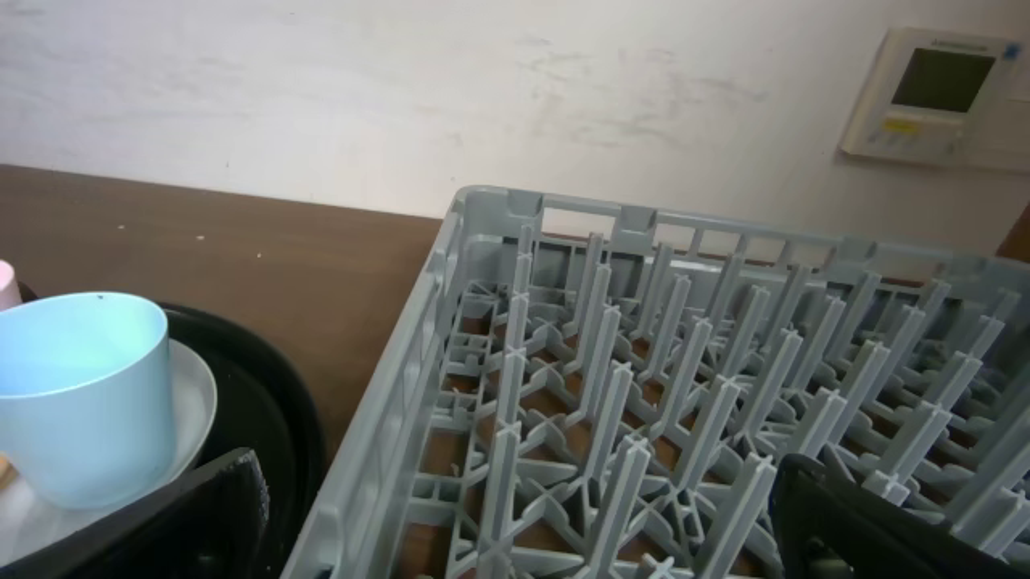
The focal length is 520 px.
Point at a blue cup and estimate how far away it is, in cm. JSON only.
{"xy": [87, 420], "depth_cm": 21.0}
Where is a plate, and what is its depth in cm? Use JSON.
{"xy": [37, 523], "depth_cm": 24.2}
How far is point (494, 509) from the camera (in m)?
0.239
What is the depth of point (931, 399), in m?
0.299
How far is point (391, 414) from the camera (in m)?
0.220
